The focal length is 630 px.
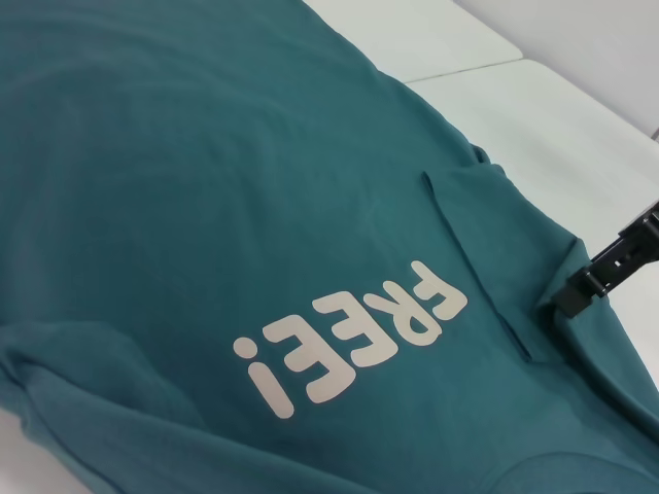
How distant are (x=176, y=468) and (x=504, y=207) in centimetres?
34.6

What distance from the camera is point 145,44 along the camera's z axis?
0.516 meters

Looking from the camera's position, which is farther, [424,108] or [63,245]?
[424,108]

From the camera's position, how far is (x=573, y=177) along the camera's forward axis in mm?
620

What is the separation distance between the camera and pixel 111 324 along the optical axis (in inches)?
12.47

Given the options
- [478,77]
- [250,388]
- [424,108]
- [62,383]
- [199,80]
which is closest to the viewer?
[62,383]

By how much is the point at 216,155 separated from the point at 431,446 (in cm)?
24.3

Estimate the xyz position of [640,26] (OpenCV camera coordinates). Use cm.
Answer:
(37.8, -26.8, 75.2)

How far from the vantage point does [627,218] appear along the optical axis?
59.6 cm

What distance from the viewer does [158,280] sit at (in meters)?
0.347

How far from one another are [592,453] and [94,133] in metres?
0.365

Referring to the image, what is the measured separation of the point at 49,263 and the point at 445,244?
0.266 meters

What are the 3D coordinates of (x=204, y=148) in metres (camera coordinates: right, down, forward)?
(-0.084, -0.073, 0.445)

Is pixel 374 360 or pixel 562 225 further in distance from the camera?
pixel 562 225

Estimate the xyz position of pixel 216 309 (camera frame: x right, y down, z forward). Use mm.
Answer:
(-58, 32, 345)

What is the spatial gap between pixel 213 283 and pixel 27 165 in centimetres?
13.3

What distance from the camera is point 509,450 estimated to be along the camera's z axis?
0.346 m

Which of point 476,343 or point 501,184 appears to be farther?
point 501,184

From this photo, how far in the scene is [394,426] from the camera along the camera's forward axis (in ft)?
1.083

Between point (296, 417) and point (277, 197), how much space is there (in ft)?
0.561

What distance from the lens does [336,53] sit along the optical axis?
0.620m

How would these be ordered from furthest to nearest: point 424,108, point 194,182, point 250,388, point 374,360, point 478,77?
point 478,77
point 424,108
point 194,182
point 374,360
point 250,388

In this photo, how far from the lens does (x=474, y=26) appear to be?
33.38 inches
